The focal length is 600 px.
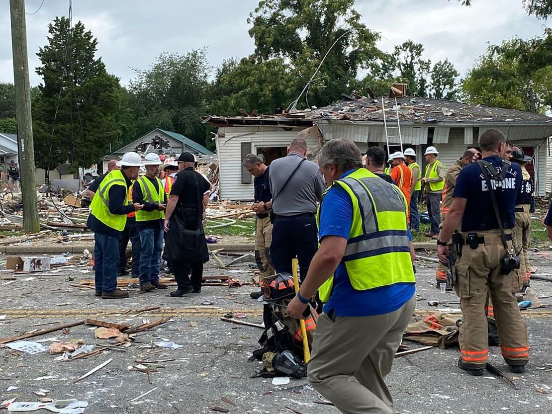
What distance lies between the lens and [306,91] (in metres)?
39.9

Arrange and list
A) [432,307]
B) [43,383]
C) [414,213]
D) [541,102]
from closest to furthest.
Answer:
[43,383]
[432,307]
[414,213]
[541,102]

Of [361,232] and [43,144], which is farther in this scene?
[43,144]

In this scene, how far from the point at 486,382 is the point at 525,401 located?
405mm

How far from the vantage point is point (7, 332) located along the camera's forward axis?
6316mm

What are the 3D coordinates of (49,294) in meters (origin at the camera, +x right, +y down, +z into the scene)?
(-3.18, 1.23, 8.37)

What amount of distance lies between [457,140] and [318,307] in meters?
18.1

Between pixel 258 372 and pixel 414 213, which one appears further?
pixel 414 213

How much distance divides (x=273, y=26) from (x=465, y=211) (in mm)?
40120

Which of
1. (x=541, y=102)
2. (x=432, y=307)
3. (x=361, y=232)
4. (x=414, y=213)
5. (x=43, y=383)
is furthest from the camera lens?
(x=541, y=102)

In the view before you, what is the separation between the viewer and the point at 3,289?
28.8 feet

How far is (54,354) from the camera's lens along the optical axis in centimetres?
557

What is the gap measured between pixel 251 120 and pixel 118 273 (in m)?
13.5

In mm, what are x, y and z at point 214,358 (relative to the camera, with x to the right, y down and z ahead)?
(-559, 1375, 5430)

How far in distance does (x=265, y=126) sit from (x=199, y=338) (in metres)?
17.5

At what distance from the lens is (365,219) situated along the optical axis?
10.5ft

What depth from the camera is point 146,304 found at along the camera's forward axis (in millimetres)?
7641

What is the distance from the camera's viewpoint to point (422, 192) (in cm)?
2048

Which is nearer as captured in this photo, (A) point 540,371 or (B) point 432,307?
(A) point 540,371

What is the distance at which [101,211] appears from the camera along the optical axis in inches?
307

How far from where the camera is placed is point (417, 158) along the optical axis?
73.5 ft

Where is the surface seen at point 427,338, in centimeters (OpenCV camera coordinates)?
(147, 127, 577)

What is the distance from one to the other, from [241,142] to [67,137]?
91.0ft
